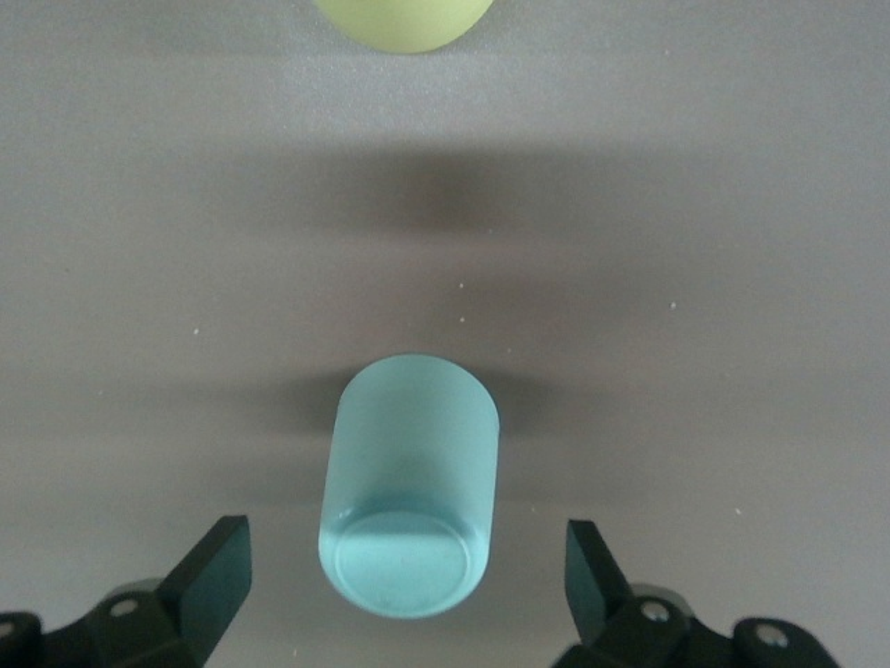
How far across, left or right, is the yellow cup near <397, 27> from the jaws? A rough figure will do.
left: 5 mm

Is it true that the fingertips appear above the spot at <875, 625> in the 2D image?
yes

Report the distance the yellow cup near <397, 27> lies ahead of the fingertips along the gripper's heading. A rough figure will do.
~16 mm

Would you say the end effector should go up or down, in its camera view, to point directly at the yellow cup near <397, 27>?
up

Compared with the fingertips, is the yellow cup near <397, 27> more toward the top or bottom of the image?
top

